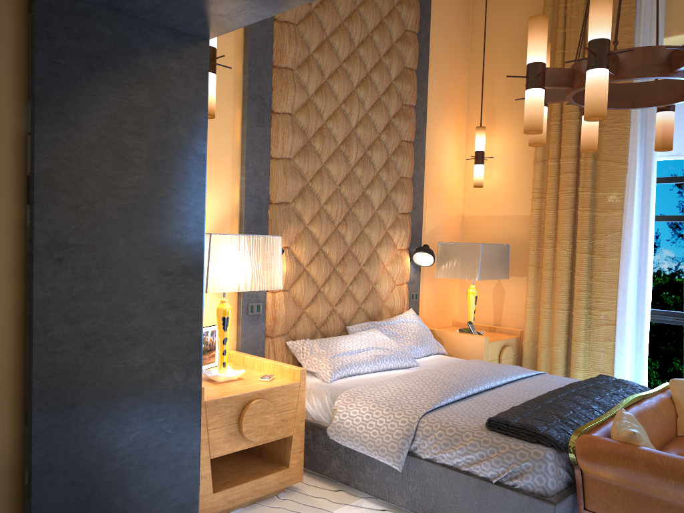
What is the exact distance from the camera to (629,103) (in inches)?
120

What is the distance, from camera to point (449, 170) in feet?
17.8

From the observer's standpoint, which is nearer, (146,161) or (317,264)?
(146,161)

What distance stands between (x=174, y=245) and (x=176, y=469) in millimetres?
792

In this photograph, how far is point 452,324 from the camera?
5616 mm

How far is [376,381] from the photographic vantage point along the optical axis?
360 cm

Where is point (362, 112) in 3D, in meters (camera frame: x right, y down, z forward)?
(0.15, -1.16, 4.40)

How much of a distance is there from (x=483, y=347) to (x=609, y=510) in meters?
2.24

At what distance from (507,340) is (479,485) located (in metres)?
2.40

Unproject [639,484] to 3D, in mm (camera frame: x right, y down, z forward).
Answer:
(1197, 867, 2382)

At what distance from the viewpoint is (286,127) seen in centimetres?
386

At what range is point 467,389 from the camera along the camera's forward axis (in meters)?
3.43

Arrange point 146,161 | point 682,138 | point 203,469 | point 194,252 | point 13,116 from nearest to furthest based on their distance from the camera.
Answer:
point 13,116
point 146,161
point 194,252
point 203,469
point 682,138

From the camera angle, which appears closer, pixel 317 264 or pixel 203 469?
pixel 203 469

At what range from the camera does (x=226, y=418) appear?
115 inches

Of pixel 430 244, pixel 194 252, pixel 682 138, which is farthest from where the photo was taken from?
pixel 430 244

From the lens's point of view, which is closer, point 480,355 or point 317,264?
point 317,264

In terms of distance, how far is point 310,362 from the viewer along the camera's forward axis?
3.83 meters

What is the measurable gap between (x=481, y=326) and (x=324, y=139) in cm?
237

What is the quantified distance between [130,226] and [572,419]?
2208 millimetres

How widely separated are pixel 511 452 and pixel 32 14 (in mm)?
2453

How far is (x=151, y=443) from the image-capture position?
2019 millimetres

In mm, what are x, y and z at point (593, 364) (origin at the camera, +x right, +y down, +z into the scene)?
(1980, 751, 4663)
